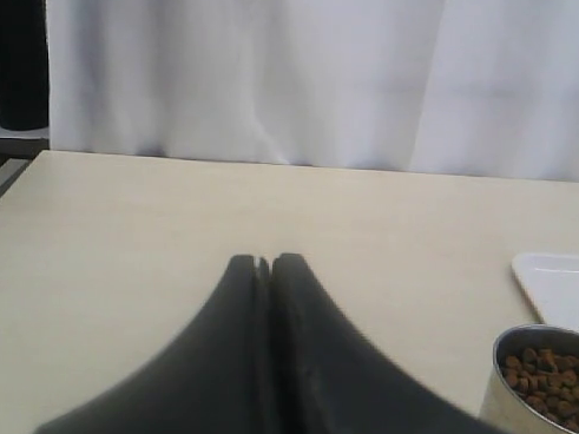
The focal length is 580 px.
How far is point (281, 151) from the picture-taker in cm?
67.9

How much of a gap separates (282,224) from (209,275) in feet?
0.356

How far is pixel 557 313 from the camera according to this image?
0.480 m

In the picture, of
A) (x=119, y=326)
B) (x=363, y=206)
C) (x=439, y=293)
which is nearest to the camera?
(x=119, y=326)

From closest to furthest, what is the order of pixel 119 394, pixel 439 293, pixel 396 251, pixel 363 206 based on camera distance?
pixel 119 394 → pixel 439 293 → pixel 396 251 → pixel 363 206

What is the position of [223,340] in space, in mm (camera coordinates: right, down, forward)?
(-9, 17, 83)

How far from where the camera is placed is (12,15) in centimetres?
76.9

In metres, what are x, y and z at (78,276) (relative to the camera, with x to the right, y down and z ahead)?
(-0.170, 0.048, 0.471)

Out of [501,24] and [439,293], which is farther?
[501,24]

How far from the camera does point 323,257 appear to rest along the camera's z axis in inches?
20.60

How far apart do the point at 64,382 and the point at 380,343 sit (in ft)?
0.707

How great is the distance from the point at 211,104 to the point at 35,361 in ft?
1.145

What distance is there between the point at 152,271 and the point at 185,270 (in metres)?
0.027

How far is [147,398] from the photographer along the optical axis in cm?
6.6

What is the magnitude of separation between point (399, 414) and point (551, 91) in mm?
673

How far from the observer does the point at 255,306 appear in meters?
0.095

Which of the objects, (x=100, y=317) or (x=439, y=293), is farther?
(x=439, y=293)

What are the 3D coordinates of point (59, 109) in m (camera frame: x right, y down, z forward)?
(-0.261, -0.122, 0.647)

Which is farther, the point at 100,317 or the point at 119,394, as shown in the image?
the point at 100,317

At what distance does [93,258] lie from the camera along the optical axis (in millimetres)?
494

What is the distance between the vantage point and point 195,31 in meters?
0.603

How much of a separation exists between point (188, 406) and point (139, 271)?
43.3 centimetres

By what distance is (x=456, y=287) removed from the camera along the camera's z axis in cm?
50.1
